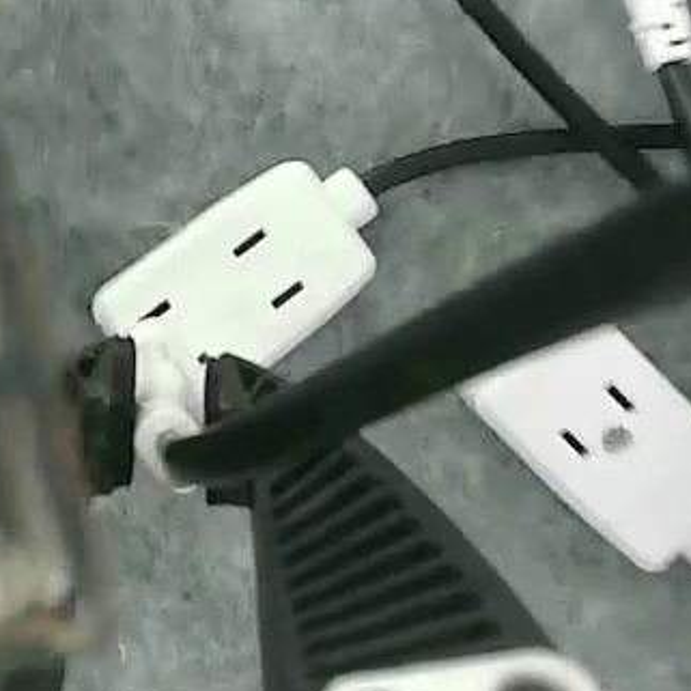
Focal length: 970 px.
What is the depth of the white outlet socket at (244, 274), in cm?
18.4
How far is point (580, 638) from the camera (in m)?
0.20
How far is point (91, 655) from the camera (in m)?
0.20
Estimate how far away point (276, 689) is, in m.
0.08
